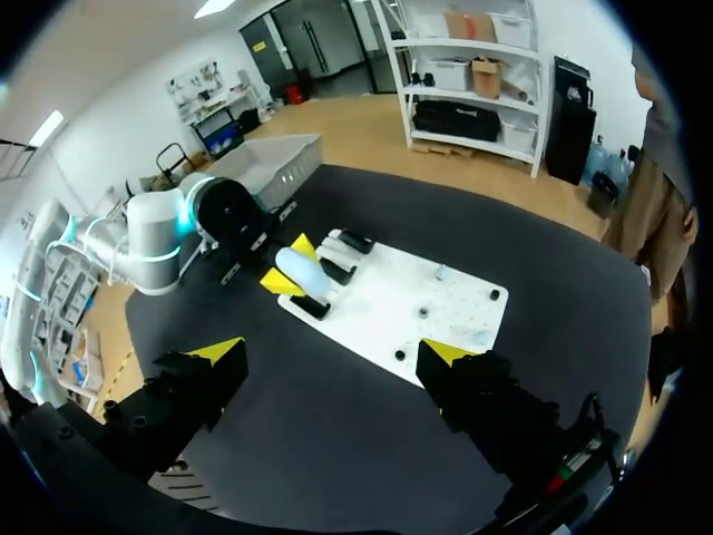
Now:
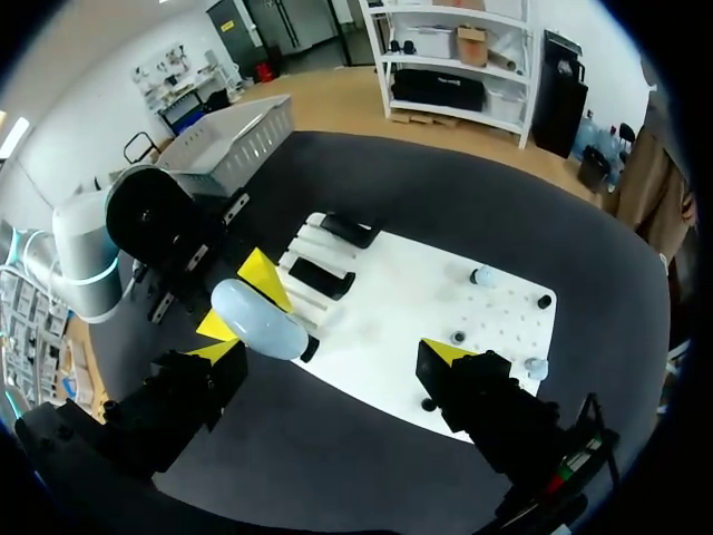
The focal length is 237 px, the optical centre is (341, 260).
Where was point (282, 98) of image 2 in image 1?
[314, 137]
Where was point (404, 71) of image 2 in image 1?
[425, 103]
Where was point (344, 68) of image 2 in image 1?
[370, 95]
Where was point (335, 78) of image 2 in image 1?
[362, 105]
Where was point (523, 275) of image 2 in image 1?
[482, 277]
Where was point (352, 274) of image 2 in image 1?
[354, 268]
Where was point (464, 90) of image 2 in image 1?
[479, 122]
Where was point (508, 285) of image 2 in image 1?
[466, 282]
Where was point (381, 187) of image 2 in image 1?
[383, 213]
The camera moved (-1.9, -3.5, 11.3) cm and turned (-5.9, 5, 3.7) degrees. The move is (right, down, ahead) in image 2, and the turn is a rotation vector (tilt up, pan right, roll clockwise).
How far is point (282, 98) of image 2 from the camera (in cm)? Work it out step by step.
In image 1: (314, 137)
Lens distortion: too large to triangulate
Estimated depth ≈ 38.1 cm
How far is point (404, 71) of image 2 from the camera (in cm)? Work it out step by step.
In image 1: (425, 103)
Lens distortion: too large to triangulate
Estimated depth ≈ 138.7 cm
